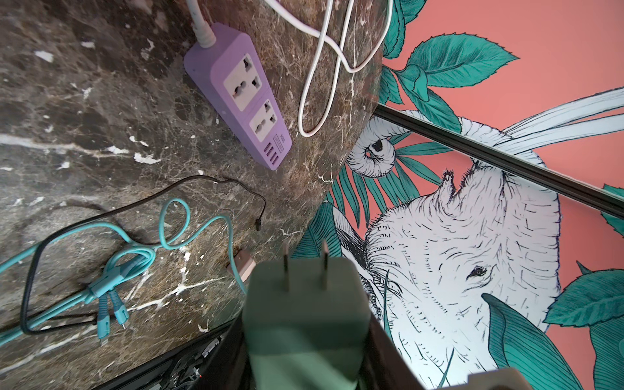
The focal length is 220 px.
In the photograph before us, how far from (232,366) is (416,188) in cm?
77.1

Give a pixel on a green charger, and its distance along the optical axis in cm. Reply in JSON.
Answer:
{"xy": [303, 304], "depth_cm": 6.9}

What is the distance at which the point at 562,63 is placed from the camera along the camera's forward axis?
409 millimetres

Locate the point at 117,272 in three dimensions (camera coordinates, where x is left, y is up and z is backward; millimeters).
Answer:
(160, -66, -185)

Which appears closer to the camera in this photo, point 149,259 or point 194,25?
point 194,25

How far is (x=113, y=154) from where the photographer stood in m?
0.160

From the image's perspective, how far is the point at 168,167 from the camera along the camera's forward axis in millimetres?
201

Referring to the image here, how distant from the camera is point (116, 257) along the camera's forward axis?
0.624 ft

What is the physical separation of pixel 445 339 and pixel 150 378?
2.262 feet

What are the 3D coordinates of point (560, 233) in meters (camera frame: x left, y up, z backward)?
(-0.708, -0.115, -0.608)

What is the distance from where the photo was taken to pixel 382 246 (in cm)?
70.7

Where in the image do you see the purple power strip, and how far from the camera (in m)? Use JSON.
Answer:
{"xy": [243, 97], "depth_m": 0.198}

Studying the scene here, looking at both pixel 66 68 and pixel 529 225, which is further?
pixel 529 225

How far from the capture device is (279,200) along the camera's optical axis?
0.435 m

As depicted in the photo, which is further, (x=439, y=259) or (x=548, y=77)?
(x=439, y=259)

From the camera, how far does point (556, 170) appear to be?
2.034 ft

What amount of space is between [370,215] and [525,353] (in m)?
0.497

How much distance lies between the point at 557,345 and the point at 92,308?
0.934 meters

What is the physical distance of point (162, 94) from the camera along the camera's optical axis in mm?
169
